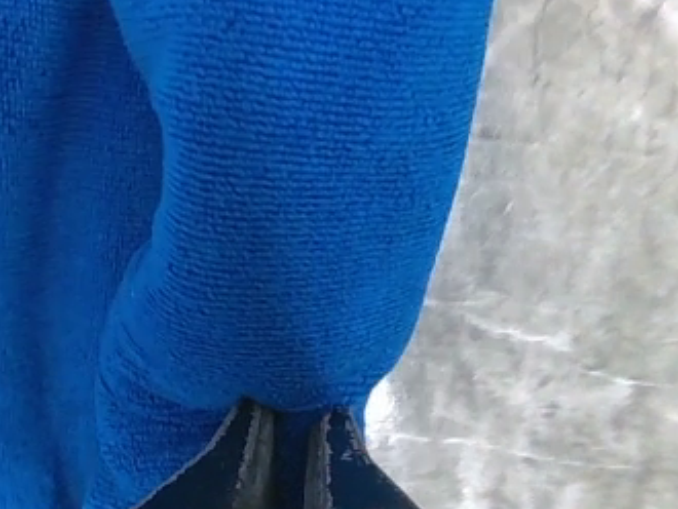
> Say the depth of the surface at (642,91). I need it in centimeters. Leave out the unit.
16.3
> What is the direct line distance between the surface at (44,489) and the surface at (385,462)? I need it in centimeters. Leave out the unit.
7.3
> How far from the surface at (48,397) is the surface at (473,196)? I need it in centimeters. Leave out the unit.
9.2
